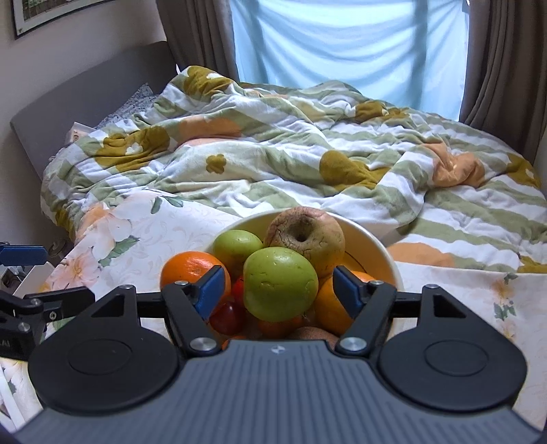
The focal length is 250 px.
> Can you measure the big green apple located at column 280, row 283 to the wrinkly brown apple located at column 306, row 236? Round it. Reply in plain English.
About 6 centimetres, straight-line.
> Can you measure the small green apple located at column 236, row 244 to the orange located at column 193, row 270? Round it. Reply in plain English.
About 5 centimetres, straight-line.
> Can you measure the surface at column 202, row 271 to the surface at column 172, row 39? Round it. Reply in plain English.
About 164 centimetres, straight-line.
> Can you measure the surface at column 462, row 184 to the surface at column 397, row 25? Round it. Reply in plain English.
About 89 centimetres, straight-line.
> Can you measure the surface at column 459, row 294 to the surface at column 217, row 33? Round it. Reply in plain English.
About 151 centimetres, straight-line.
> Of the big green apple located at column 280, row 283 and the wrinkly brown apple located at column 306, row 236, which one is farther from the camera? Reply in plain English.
I'd go with the wrinkly brown apple.
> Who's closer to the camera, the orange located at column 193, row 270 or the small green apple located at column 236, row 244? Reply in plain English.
That's the orange.
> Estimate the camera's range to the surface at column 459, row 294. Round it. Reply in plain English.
21 centimetres or so.
